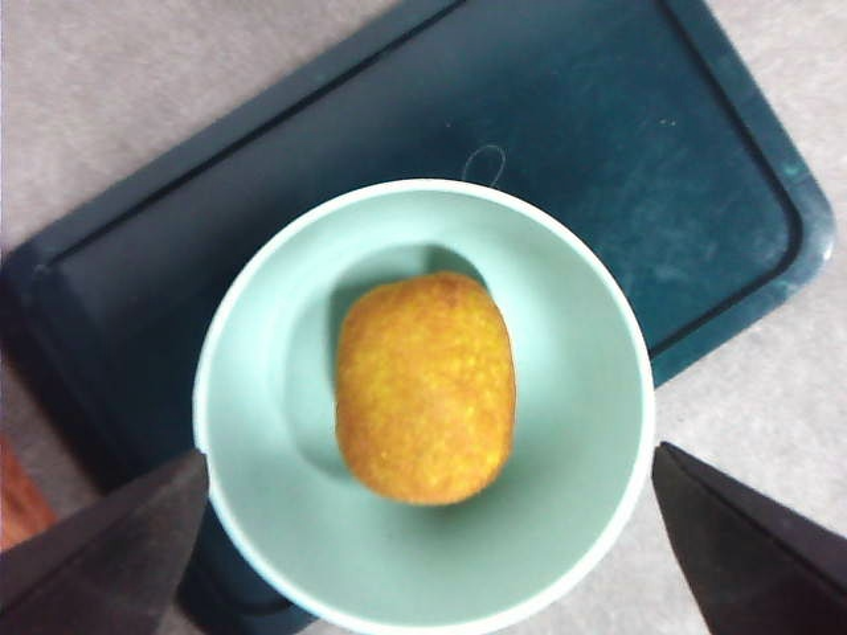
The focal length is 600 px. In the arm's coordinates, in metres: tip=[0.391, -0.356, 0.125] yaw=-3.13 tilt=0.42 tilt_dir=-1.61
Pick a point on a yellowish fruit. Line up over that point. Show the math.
Yellowish fruit: pixel (426, 386)
Where the gripper would land: (434, 433)
Error right in the picture ≈ -0.002 m
Error up in the picture ≈ 0.013 m
Picture right, in the arm's axes = (cos(yaw), sin(yaw)) = (cos(-3.13), sin(-3.13)) = (-1.000, -0.012)
Picture up, in the arm's axes = (-sin(yaw), cos(yaw)) = (0.012, -1.000)
Move = error right · picture right + error up · picture up = -0.002 · (-1.000, -0.012) + 0.013 · (0.012, -1.000) = (0.002, -0.013) m
Target = tip + move = (0.391, -0.356) + (0.002, -0.013) = (0.393, -0.369) m
Distance to move = √(0.002² + (-0.013)²) = 0.013 m
Already lined up (within 0.02 m)? 0.013 < 0.02, so yes
